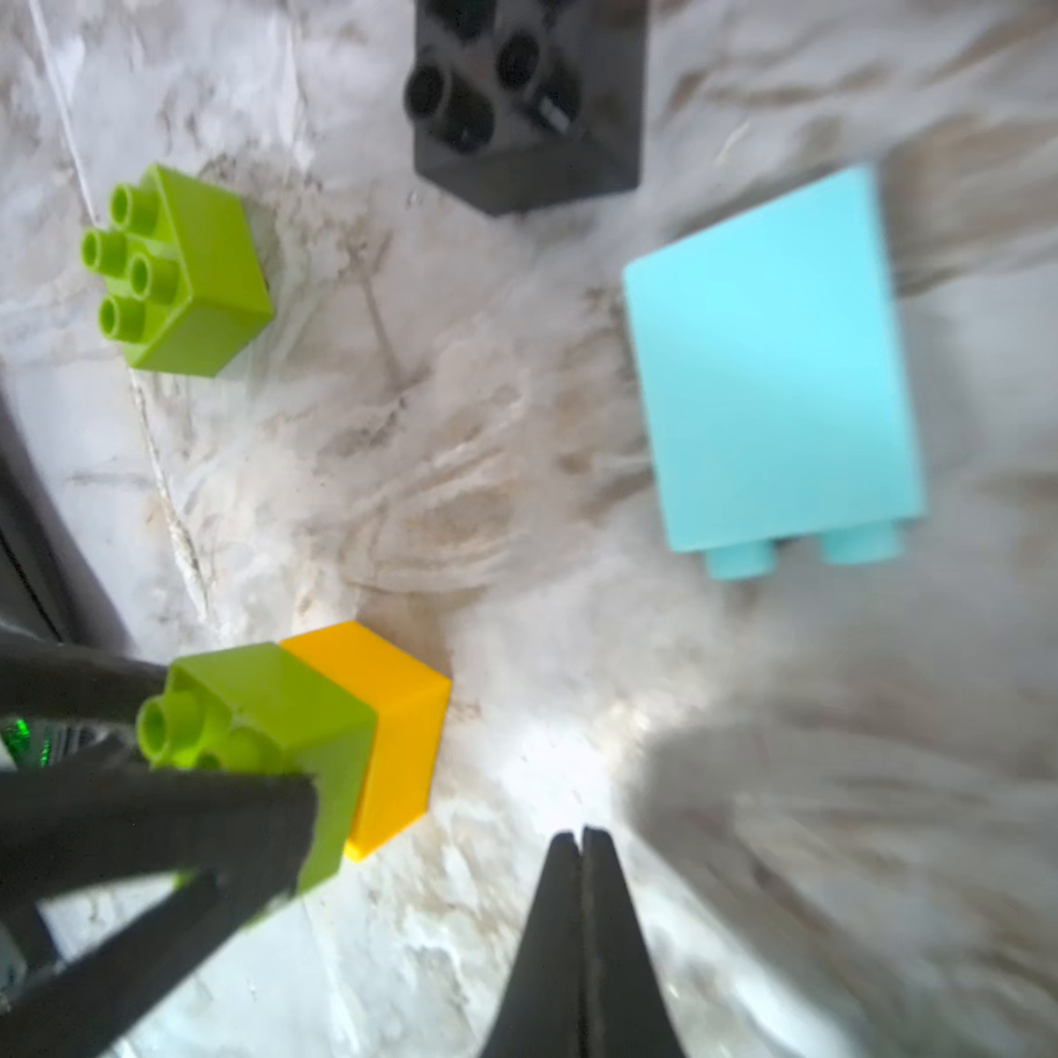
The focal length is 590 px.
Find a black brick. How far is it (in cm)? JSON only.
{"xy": [525, 100], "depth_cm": 7.9}
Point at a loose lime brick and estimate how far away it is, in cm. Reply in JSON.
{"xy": [189, 273], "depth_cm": 12.8}
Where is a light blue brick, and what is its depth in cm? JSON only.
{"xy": [772, 366], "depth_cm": 7.4}
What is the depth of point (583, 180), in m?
0.094
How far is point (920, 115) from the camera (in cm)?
7.7
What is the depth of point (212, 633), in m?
0.167
